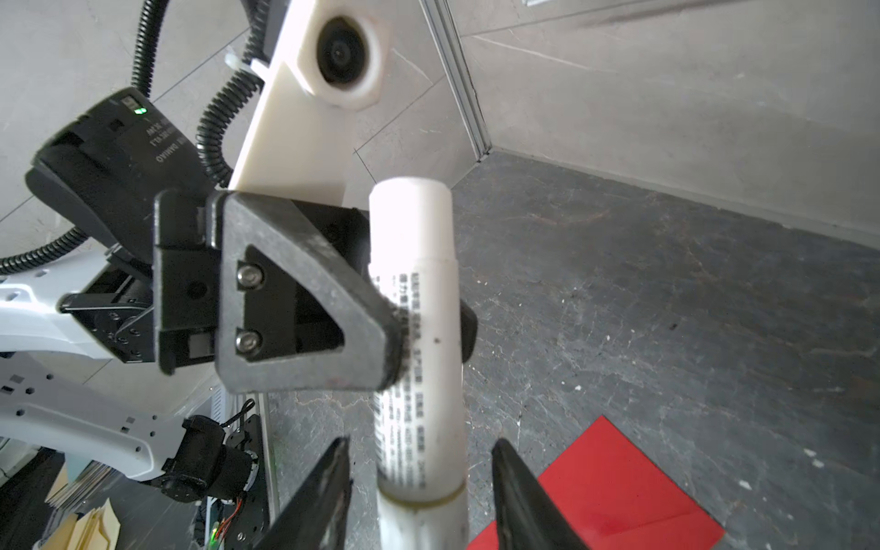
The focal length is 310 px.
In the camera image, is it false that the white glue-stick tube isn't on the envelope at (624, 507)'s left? yes
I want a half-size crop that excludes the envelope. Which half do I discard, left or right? right
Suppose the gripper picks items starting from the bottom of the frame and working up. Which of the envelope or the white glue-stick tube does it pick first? the envelope
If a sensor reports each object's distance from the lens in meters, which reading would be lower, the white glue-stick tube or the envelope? the white glue-stick tube
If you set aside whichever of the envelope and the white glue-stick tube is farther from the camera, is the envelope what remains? no
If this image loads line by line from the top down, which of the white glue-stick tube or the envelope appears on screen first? the white glue-stick tube
